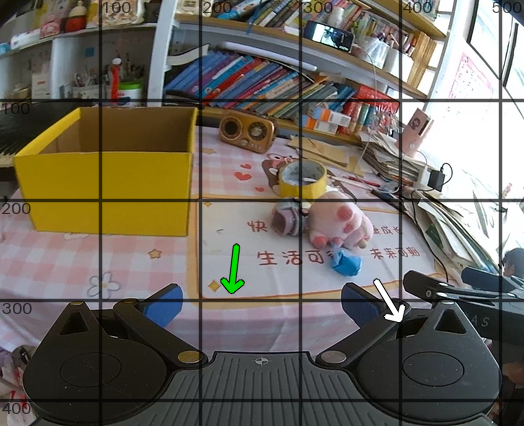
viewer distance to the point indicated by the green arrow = 10.4 inches
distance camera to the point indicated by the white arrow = 2.9 inches
